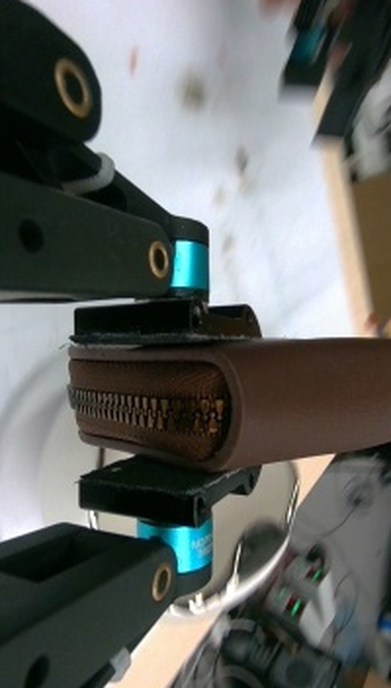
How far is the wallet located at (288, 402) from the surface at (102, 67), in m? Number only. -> 0.261
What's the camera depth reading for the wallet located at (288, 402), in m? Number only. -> 0.095
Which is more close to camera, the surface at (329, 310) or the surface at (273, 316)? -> surface at (273, 316)
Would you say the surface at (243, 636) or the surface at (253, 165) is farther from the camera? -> surface at (243, 636)
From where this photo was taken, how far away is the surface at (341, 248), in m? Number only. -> 0.488
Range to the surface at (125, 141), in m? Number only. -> 0.277
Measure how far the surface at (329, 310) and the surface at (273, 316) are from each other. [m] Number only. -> 0.108
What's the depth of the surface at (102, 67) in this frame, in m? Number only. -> 0.265
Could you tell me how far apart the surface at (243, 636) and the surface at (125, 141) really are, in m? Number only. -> 1.480
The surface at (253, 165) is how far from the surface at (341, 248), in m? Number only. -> 0.173
